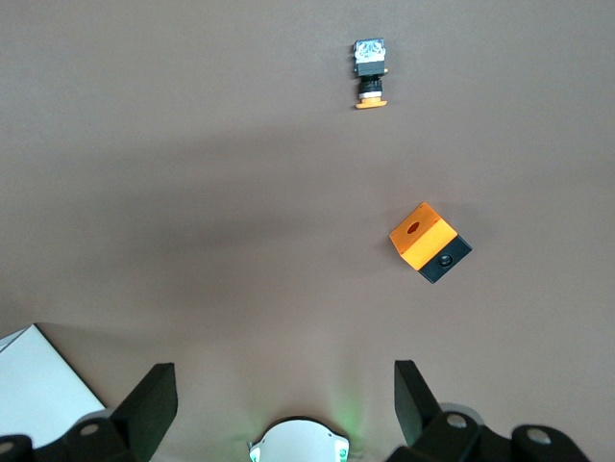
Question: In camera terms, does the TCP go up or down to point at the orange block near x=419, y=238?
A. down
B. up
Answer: B.

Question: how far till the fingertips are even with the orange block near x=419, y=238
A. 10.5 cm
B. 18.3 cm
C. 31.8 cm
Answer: C.

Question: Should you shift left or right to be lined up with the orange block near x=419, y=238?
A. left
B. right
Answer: B.

